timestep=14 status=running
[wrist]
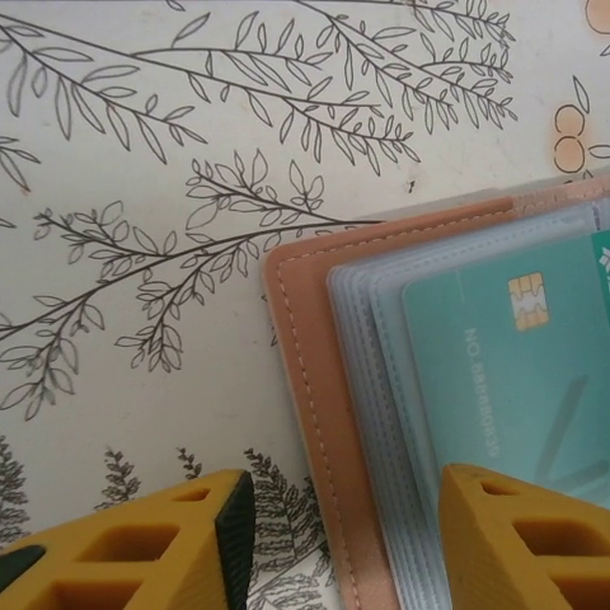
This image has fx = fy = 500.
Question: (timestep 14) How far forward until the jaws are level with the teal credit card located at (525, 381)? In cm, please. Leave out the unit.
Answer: 2.1

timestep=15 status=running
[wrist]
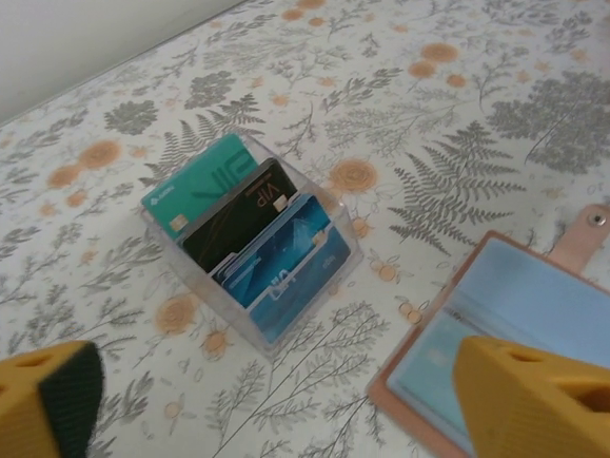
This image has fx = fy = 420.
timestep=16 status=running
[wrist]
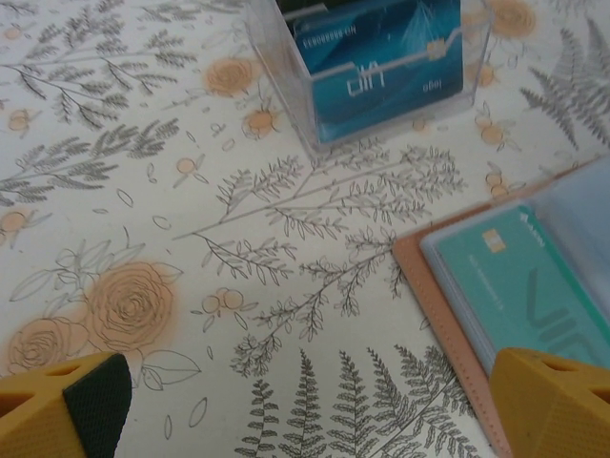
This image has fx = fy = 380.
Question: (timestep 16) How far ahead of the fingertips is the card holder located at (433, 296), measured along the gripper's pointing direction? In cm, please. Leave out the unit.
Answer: 7.8

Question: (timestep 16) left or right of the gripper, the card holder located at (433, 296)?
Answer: right

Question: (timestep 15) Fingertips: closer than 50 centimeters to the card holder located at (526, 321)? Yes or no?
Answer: yes

